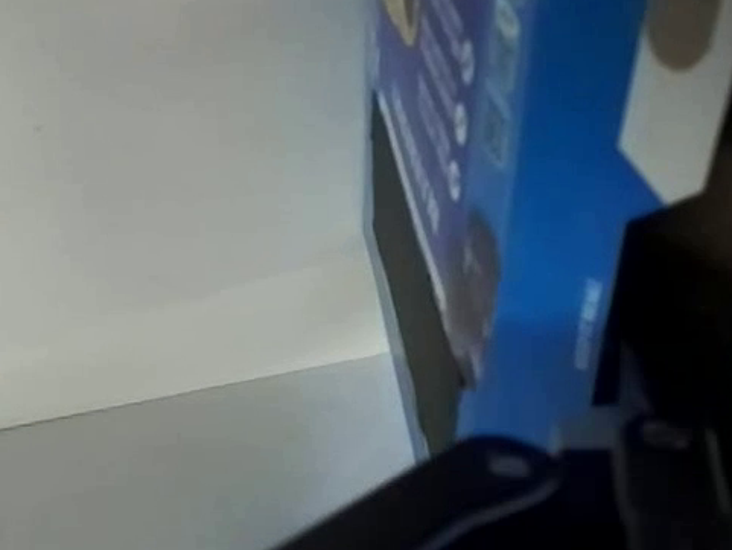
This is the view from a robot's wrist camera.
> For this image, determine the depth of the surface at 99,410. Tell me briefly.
35.8 cm or so.
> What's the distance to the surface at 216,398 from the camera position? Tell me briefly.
Looks like 35.9 cm.
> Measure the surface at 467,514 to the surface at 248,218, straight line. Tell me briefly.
Close to 22.0 cm.
